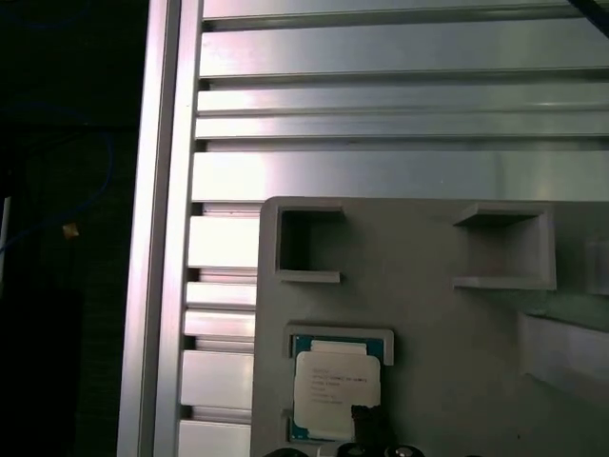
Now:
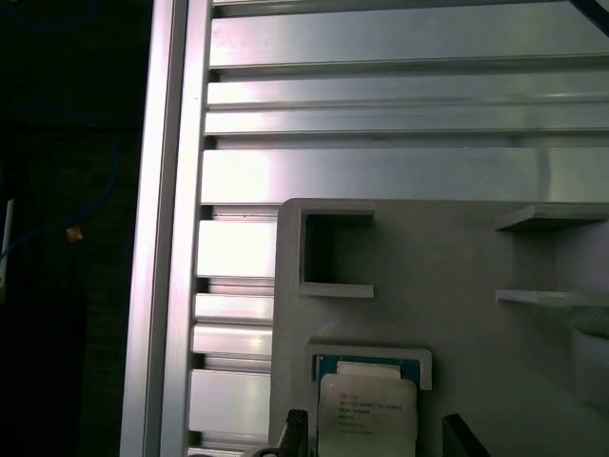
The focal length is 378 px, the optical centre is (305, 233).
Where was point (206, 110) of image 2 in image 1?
[197, 116]
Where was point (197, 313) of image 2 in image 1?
[188, 300]
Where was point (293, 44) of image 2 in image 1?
[278, 56]
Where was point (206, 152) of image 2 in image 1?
[196, 155]
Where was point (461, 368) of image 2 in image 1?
[421, 347]
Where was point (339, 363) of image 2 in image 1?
[313, 342]
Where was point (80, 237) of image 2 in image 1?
[76, 234]
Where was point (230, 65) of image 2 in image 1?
[219, 75]
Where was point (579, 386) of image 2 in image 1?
[523, 361]
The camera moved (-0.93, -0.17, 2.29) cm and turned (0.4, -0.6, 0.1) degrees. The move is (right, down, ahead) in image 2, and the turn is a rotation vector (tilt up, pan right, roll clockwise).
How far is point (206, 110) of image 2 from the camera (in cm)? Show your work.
In image 1: (197, 116)
Lens distortion: small
Corrected for the turn = (197, 116) rotated by (-0.4, 0.6, -0.1) degrees = (201, 119)
Parallax in y = 119 - 110 = 9 px, too small to triangulate
Depth by eye ≈ 21.4 cm
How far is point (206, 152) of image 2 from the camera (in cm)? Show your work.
In image 1: (196, 155)
Lens distortion: small
Corrected for the turn = (196, 155) rotated by (-0.4, 0.6, -0.1) degrees = (200, 158)
Parallax in x = 200 - 206 = -6 px, too small to triangulate
Depth by eye ≈ 20.9 cm
